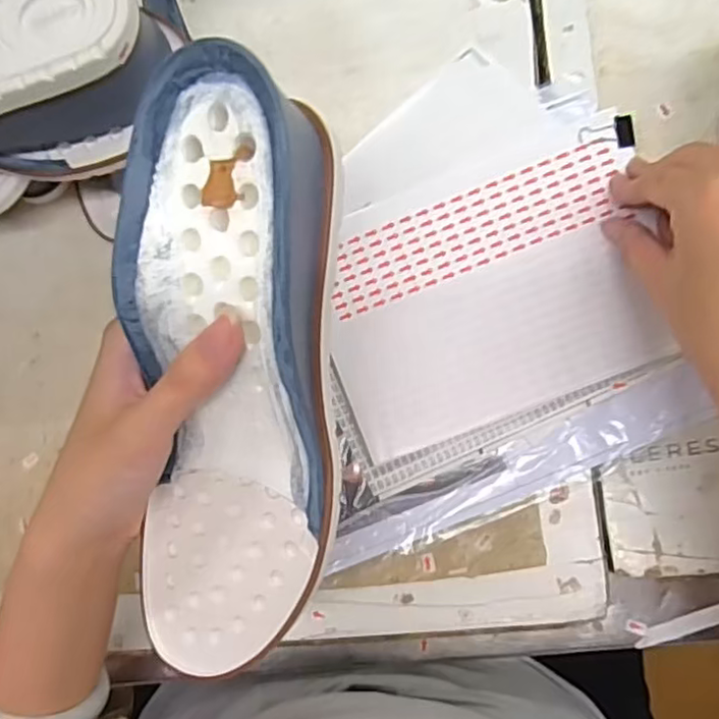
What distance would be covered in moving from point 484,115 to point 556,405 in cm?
18.4

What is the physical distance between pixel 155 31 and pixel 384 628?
35.5 cm

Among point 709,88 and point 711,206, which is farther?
point 709,88

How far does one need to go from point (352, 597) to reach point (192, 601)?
128 millimetres

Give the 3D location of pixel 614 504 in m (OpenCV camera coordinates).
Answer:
(0.148, 0.089, 0.401)

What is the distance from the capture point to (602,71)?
17.42 inches

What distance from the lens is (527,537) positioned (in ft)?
1.274

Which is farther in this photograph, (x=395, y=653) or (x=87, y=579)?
(x=395, y=653)

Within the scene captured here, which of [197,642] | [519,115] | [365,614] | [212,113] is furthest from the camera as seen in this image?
[519,115]

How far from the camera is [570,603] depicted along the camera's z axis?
1.250 ft

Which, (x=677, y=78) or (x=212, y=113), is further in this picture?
(x=677, y=78)

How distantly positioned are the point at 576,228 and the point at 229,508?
274 mm

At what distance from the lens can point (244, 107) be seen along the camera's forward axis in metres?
0.208

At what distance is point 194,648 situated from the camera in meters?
0.274

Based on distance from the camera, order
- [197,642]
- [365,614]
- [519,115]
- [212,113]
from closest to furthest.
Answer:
1. [212,113]
2. [197,642]
3. [365,614]
4. [519,115]

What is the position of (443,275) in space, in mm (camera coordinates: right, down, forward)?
(47, -48, 409)

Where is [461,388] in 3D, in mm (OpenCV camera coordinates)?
(58, 20, 398)

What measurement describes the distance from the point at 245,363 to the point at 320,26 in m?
0.292

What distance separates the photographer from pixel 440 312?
0.404 meters

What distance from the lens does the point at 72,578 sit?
0.269m

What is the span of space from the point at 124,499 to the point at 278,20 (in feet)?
1.092

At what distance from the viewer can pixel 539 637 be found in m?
0.404

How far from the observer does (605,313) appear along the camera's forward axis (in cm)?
41.3
